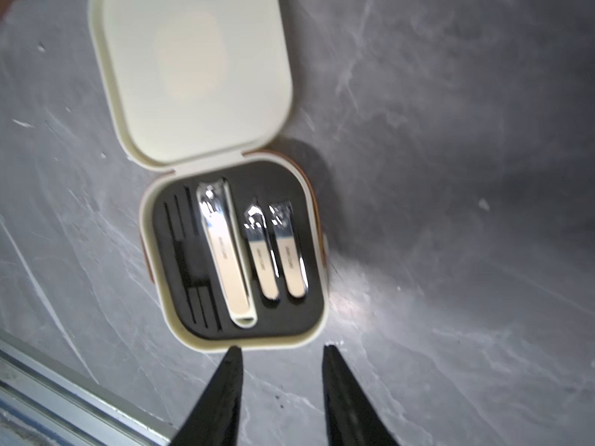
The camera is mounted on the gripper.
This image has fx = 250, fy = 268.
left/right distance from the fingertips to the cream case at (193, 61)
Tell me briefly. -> 4.6 cm to the left, more or less.
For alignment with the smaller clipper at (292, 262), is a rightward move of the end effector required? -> Yes
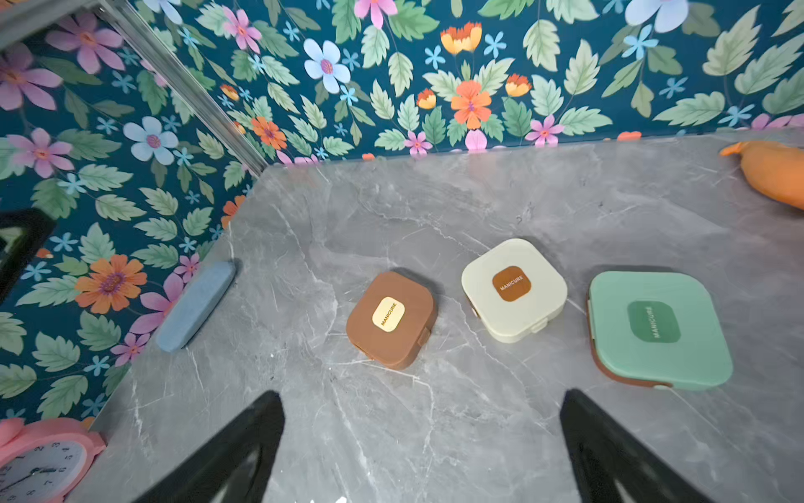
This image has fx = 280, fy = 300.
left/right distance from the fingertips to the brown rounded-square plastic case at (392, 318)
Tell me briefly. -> 2.5 cm to the left, more or less.
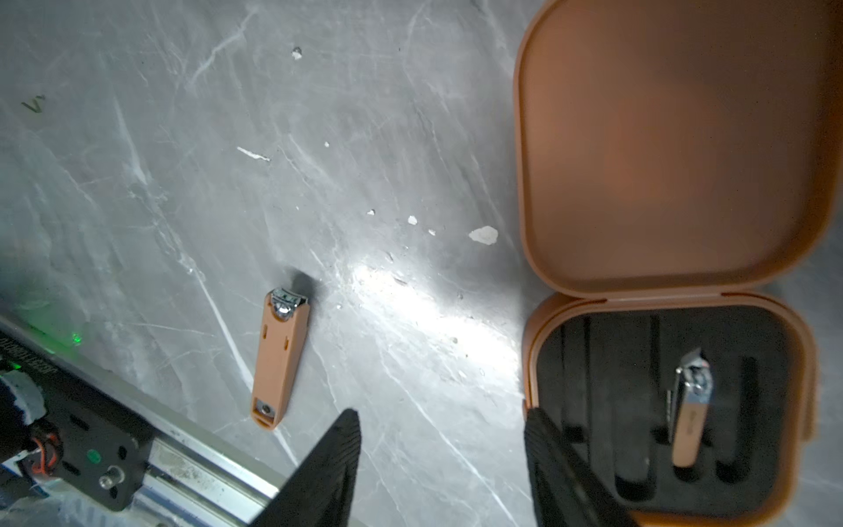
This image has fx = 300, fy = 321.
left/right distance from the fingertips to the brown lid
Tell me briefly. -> 9.1 cm to the right, more or less.
